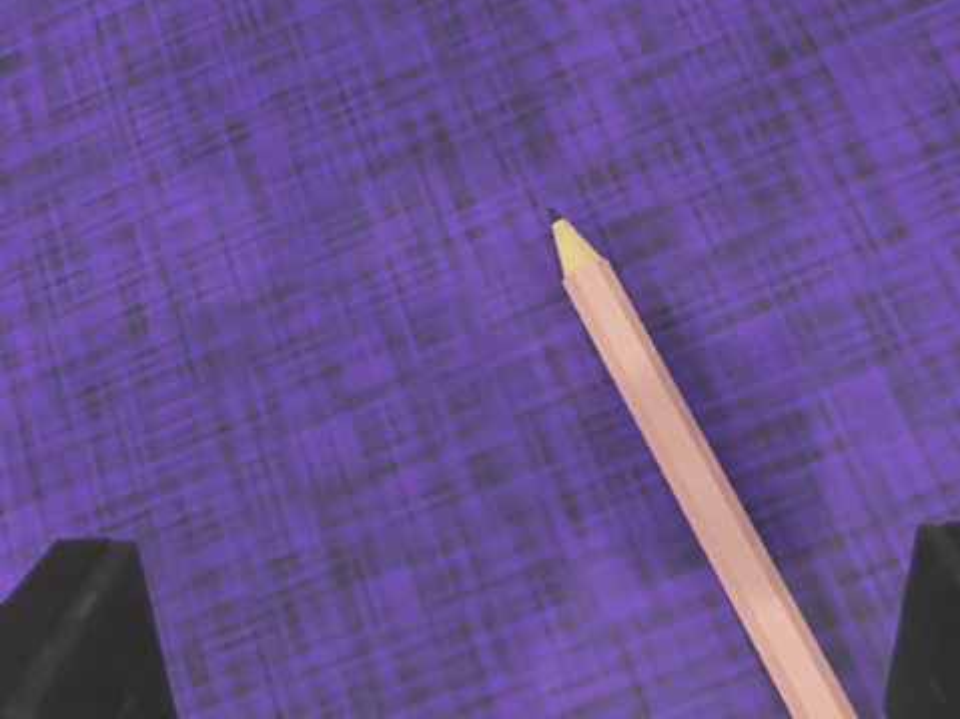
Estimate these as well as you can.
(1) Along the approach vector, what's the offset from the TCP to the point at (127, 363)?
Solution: Roughly 0.093 meters
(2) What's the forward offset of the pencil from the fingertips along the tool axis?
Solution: Roughly 0.059 meters
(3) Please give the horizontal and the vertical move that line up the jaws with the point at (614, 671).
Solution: Right: 0.016 meters, down: 0.054 meters
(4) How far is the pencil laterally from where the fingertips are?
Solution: Right: 0.029 meters
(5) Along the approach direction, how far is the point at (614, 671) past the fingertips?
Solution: Roughly 0.050 meters
